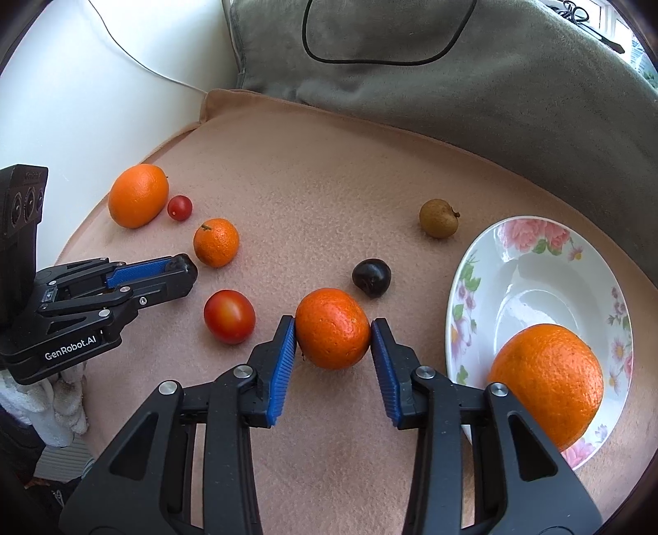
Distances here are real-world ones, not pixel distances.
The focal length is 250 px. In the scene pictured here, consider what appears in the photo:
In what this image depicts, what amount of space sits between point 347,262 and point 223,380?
11.9 centimetres

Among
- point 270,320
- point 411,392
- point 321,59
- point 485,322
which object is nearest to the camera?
point 411,392

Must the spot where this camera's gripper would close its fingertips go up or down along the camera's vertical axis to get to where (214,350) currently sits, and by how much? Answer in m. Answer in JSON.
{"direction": "down", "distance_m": 0.021}

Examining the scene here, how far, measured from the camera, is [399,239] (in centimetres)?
17.8

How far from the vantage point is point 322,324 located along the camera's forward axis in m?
0.108

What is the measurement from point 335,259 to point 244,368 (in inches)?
4.31

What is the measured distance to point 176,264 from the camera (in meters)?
0.156

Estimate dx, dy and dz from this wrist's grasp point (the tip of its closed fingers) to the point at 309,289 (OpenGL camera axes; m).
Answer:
(-0.015, 0.017, -0.034)

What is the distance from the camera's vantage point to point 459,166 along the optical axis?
0.687 ft

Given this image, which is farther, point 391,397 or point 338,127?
point 338,127

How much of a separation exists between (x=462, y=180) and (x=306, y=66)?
23.6 cm

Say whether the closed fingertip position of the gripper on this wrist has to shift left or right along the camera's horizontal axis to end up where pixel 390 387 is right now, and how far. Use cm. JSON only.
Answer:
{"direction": "right", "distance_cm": 1.9}

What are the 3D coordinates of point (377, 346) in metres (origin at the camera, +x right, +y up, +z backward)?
(0.020, -0.036, -0.101)

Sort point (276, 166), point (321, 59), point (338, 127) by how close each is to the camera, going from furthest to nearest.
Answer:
point (338, 127), point (276, 166), point (321, 59)

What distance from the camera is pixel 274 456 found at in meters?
0.105

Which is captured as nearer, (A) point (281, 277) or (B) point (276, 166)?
(A) point (281, 277)

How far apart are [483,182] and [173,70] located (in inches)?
16.82

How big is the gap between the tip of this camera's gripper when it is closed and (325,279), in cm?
4.5

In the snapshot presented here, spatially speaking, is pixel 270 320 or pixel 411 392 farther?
pixel 270 320

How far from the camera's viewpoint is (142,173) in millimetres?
195

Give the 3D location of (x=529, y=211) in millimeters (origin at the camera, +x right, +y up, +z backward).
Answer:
(178, 44, -174)

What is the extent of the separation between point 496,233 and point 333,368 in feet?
0.425

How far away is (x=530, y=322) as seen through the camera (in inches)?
5.03

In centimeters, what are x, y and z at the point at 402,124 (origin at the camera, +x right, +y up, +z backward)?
(7.3, 13.8, -22.5)

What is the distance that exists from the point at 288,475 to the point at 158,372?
0.109m

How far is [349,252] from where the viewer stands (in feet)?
0.581

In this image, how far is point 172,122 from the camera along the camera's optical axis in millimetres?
292
